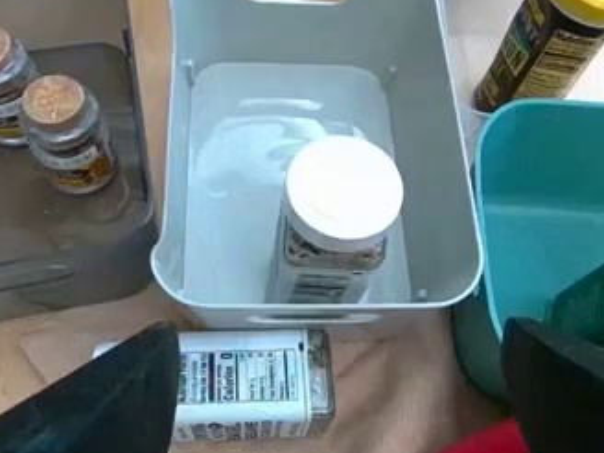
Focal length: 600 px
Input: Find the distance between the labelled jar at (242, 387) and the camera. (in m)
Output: Roughly 0.257 m.
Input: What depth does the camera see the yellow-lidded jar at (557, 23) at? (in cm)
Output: Roughly 30.9 cm.
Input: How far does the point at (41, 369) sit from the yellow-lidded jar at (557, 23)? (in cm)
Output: Roughly 31.2 cm.
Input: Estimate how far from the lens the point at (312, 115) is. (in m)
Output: Roughly 0.379 m.
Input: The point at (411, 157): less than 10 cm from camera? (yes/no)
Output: No.
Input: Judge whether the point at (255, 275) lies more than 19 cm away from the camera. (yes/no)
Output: Yes.
